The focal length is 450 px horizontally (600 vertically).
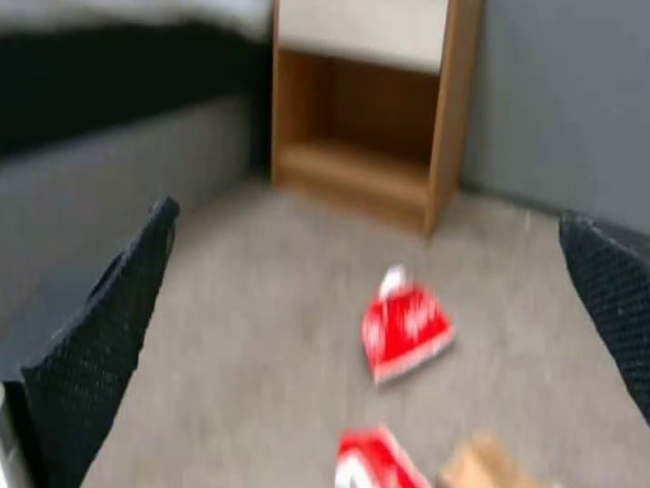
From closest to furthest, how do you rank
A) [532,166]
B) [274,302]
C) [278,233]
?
[274,302]
[278,233]
[532,166]

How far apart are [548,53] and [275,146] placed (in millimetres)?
644

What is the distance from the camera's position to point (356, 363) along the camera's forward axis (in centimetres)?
60.0

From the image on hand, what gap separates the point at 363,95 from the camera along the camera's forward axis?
118.5 centimetres

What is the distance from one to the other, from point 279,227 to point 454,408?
1.508ft

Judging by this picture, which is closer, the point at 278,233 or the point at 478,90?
the point at 278,233

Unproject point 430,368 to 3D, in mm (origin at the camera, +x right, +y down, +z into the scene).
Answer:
(144, 128, 608)

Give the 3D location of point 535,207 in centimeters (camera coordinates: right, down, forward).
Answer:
(52.1, -6.7, 108.8)

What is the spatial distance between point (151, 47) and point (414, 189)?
56.0 centimetres

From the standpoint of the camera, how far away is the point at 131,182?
2.544 feet

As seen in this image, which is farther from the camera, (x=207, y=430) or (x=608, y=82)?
(x=608, y=82)

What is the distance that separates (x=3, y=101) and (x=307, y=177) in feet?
1.99

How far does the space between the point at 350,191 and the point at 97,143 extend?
20.29 inches

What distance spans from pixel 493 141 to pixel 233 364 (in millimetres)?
809

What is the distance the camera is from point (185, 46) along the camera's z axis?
831 millimetres

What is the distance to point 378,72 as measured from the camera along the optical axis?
3.786 feet

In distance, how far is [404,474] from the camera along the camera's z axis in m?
0.44

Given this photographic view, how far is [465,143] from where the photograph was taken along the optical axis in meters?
1.13

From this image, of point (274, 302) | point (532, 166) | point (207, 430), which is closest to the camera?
point (207, 430)

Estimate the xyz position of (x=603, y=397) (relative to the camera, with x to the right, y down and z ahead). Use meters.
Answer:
(0.372, 0.154, 0.585)

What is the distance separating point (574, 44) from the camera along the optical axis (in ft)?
3.14

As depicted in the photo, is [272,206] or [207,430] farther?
[272,206]

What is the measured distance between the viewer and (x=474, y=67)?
1.07 meters
